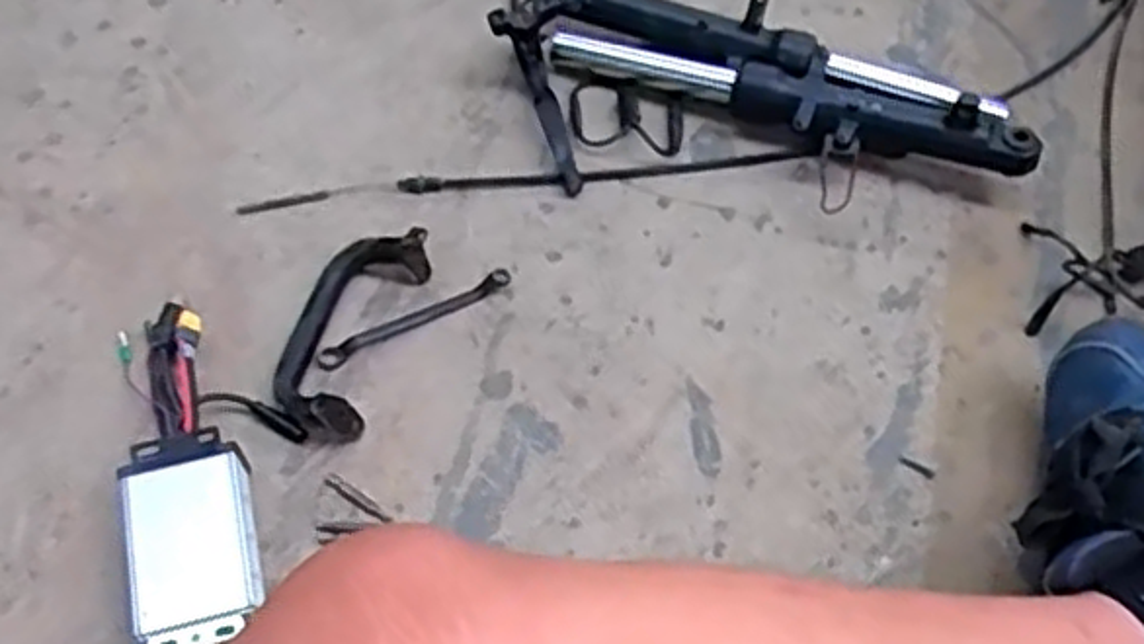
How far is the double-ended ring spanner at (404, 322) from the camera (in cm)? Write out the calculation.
Opposite edges: (316, 364), (510, 273)
Actual span: about 14.3 cm
Span in the image = sqrt((510 - 316)^2 + (364 - 273)^2) = 214 px
Focal length: about 1120 px
Depth = focal length * actual span / span in the image = 1120 * 14.3 / 214 = 74.8 cm
